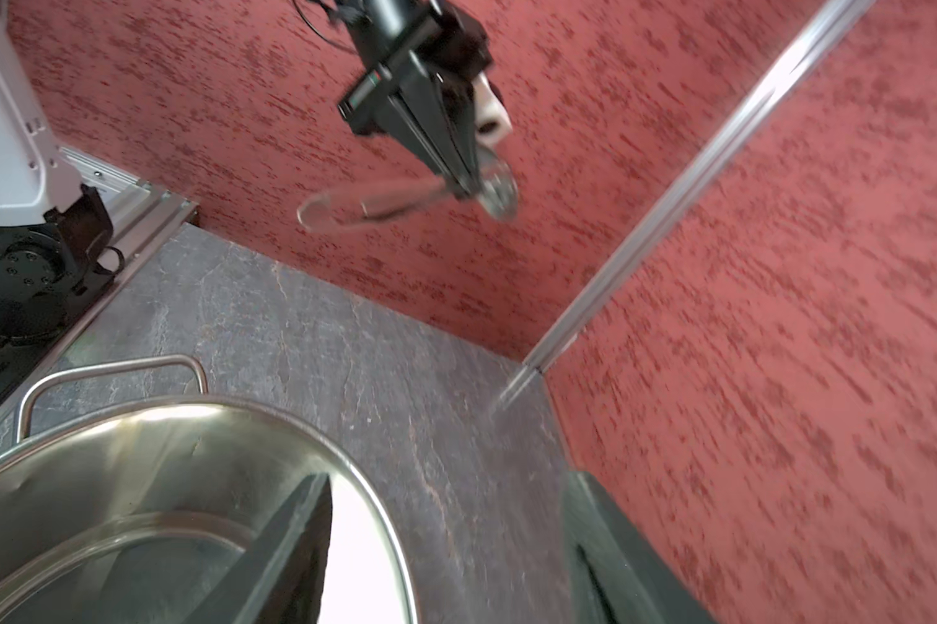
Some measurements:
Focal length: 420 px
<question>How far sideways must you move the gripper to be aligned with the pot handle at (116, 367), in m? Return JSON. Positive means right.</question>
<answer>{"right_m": -0.208}</answer>
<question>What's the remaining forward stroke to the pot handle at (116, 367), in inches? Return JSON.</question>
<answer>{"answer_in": 5.7}</answer>
